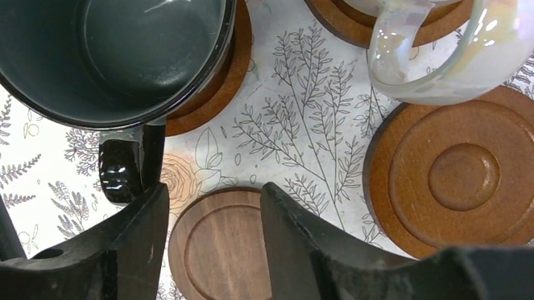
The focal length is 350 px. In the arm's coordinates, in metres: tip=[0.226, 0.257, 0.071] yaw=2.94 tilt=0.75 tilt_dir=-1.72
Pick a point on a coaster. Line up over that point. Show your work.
Coaster: at (226, 87)
Spot straight below the gripper: (221, 163)
Offset right in the image ≈ 0.004 m
Offset up in the image ≈ 0.047 m
Image right, in the arm's axes = (cos(yaw), sin(yaw)) = (cos(2.94), sin(2.94)) = (-0.980, 0.200)
Image up, in the arm's axes = (-sin(yaw), cos(yaw)) = (-0.200, -0.980)
Move = offset right · image right + offset up · image up = 0.004 · (-0.980, 0.200) + 0.047 · (-0.200, -0.980) = (-0.013, -0.045) m
Target = tip + move = (0.226, 0.257) + (-0.013, -0.045) = (0.213, 0.212) m
Distance to move = √((-0.013)² + (-0.045)²) = 0.047 m
Lined up before moving (within 0.02 m)? 0.047 ≥ 0.02, so no
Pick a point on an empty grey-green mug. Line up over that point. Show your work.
Empty grey-green mug: at (105, 30)
Spot straight below the gripper: (221, 163)
Offset right in the image ≈ -0.062 m
Offset up in the image ≈ 0.077 m
Image right, in the arm's axes = (cos(yaw), sin(yaw)) = (cos(2.94), sin(2.94)) = (-0.980, 0.200)
Image up, in the arm's axes = (-sin(yaw), cos(yaw)) = (-0.200, -0.980)
Move = offset right · image right + offset up · image up = -0.062 · (-0.980, 0.200) + 0.077 · (-0.200, -0.980) = (0.045, -0.088) m
Target = tip + move = (0.226, 0.257) + (0.045, -0.088) = (0.271, 0.169) m
Distance to move = √(0.045² + (-0.088)²) = 0.099 m
Lined up before moving (within 0.02 m)? 0.099 ≥ 0.02, so no
